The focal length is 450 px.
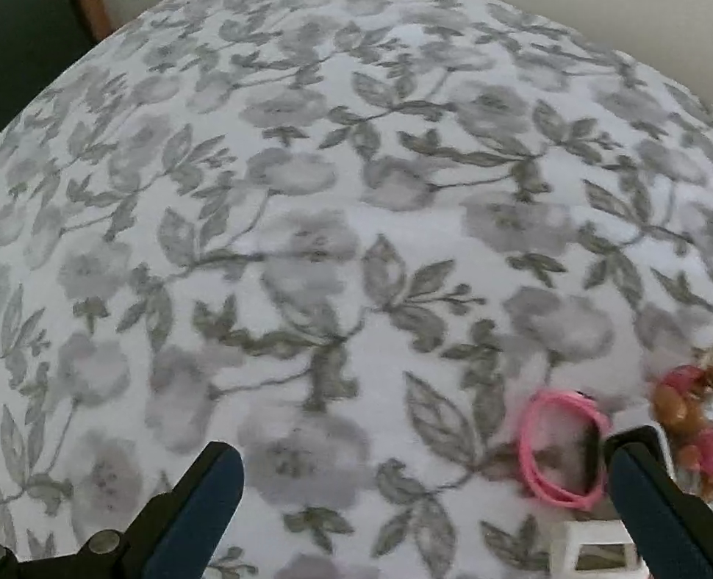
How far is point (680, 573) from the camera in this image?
0.188ft

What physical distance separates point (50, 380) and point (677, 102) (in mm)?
579

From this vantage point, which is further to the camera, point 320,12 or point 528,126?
point 320,12

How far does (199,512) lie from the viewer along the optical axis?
8.7cm

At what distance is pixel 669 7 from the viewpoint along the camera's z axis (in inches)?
12.26

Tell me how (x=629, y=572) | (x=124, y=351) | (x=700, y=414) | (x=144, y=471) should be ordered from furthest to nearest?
(x=124, y=351), (x=144, y=471), (x=700, y=414), (x=629, y=572)

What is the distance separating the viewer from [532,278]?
0.26 meters

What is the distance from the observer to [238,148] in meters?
0.33

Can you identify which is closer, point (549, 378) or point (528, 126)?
point (549, 378)

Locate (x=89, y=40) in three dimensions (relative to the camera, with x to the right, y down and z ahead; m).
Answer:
(-0.951, -0.855, 1.186)

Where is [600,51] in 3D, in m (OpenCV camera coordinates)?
(0.239, -0.252, 0.370)

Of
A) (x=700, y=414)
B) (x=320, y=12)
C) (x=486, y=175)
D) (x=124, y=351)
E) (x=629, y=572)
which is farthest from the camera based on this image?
(x=320, y=12)

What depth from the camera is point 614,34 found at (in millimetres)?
377

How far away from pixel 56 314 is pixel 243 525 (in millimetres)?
207

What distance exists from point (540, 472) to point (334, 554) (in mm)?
112

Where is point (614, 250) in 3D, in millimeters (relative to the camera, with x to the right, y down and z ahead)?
(168, -28, 262)

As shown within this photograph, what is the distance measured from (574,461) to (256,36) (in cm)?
47.3

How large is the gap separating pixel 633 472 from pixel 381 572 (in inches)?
6.09

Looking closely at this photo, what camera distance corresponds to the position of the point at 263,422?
0.23 metres

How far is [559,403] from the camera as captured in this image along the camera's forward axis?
221mm

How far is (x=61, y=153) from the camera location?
1.214 ft

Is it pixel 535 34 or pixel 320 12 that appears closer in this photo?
pixel 535 34

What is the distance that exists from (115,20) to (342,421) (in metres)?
1.46
